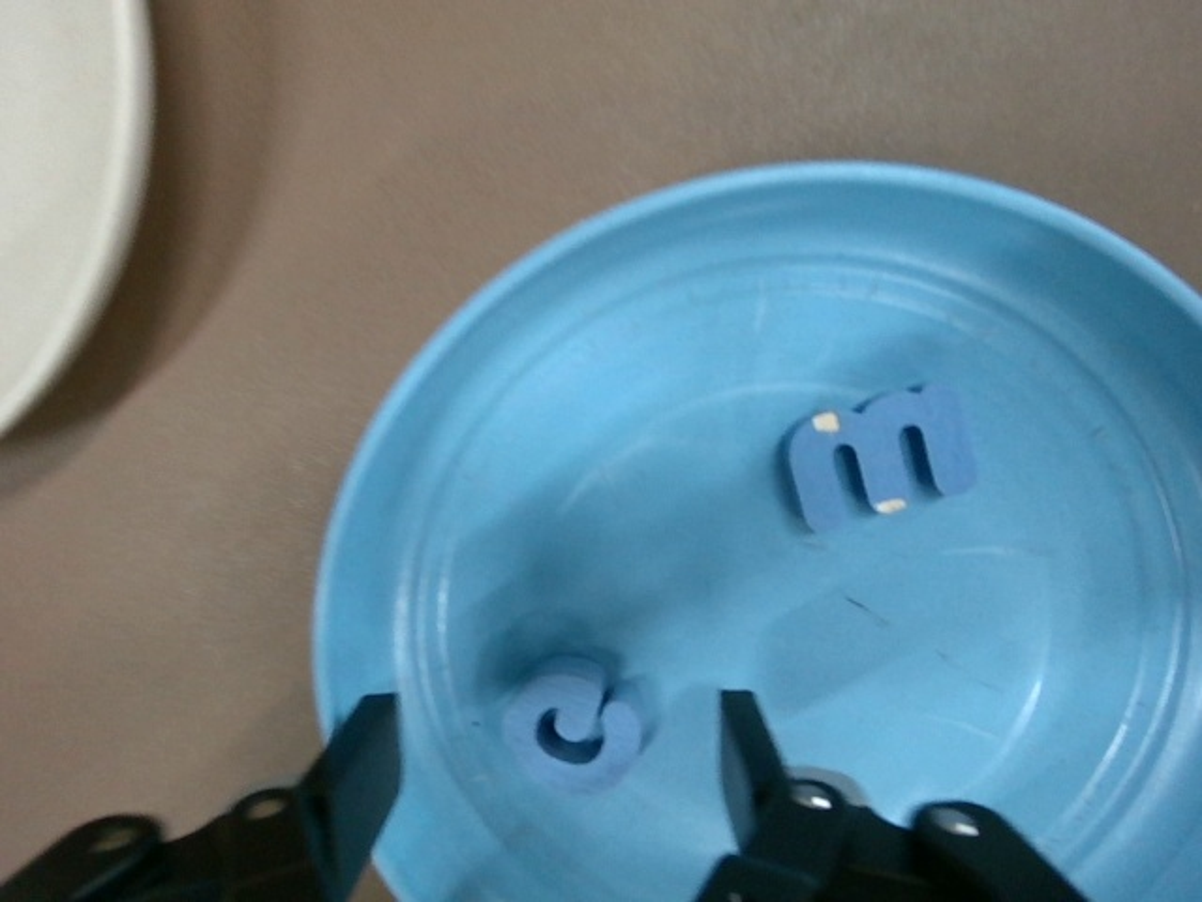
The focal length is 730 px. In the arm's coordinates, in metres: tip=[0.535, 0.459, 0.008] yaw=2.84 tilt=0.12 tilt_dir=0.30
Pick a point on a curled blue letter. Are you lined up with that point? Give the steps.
Curled blue letter: pixel (573, 720)
Where the gripper would land: (558, 715)
Gap right in the image ≈ 0.004 m
Gap up in the image ≈ -0.002 m
Image right, in the arm's axes = (cos(yaw), sin(yaw)) = (cos(2.84), sin(2.84)) = (-0.955, 0.297)
Image up, in the arm's axes = (-sin(yaw), cos(yaw)) = (-0.297, -0.955)
Move = gap right * image right + gap up * image up = 0.004 * (-0.955, 0.297) + (-0.002) * (-0.297, -0.955) = (-0.003, 0.003) m
New position = tip + move = (0.535, 0.459) + (-0.003, 0.003) = (0.532, 0.462) m
Distance to move = sqrt((-0.003)^2 + 0.003^2) = 0.004 m
Lined up (within 0.02 m)? 0.004 < 0.02, so yes
